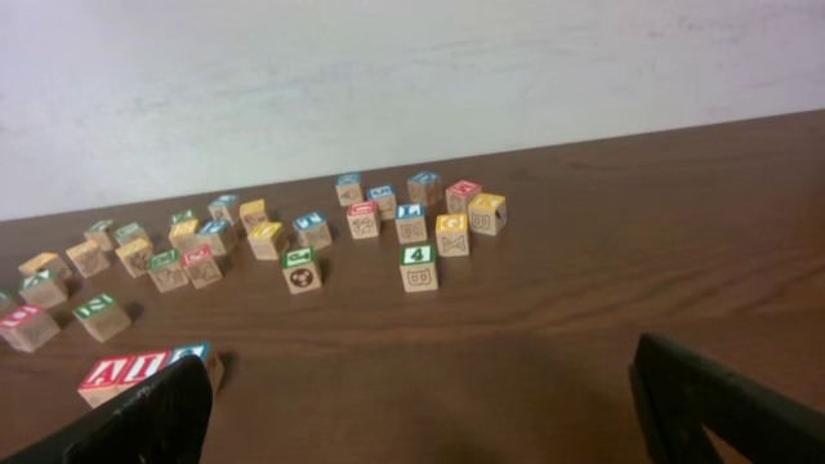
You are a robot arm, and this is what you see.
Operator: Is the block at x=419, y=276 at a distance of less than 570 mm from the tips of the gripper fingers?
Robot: yes
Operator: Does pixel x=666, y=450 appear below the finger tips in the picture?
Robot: yes
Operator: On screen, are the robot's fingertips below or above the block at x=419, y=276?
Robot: below
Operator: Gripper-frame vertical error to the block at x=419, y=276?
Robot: 119 mm down
